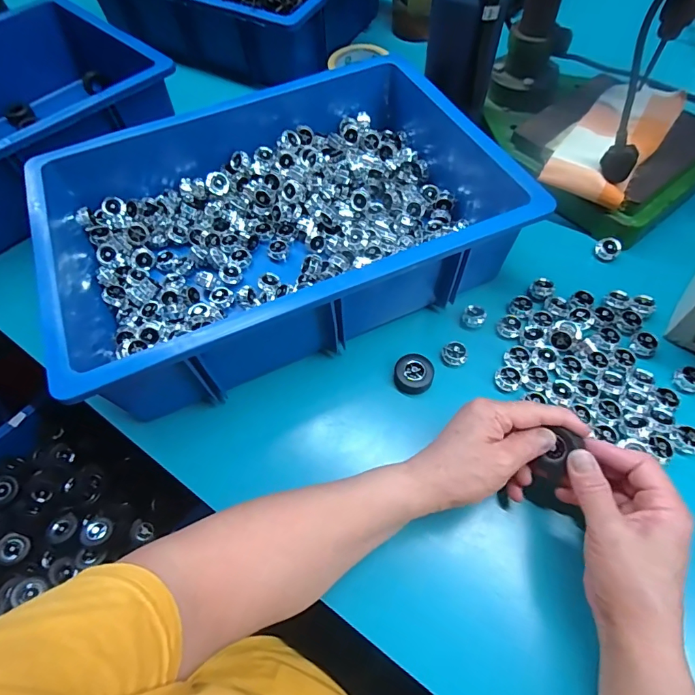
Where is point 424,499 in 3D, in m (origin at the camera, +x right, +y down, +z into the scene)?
(0.056, 0.109, 0.310)

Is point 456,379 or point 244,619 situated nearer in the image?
point 244,619

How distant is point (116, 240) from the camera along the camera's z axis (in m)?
0.495

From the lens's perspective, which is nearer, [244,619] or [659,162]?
[244,619]

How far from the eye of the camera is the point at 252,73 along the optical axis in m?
0.710

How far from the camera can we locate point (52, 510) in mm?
571

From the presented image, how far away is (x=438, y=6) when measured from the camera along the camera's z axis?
1.582 ft

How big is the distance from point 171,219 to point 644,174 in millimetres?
560

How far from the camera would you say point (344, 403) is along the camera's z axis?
424 millimetres

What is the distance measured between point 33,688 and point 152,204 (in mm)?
472

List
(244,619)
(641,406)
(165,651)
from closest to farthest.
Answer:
(165,651), (244,619), (641,406)

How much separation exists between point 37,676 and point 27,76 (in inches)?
50.96

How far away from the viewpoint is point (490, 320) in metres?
0.452

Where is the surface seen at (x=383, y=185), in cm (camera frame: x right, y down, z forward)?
(4.5, -20.3, 54.1)

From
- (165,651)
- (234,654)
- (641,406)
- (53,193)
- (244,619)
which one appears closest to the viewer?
(165,651)

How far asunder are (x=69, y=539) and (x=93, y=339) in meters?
0.280

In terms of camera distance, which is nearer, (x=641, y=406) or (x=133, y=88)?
(x=641, y=406)

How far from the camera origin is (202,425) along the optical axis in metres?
0.421

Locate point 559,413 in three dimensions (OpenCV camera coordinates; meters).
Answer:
(0.159, 0.049, 0.324)

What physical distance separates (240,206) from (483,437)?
0.387 metres

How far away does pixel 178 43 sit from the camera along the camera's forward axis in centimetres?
75.6

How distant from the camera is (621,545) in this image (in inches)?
10.60

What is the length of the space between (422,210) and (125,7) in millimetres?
710
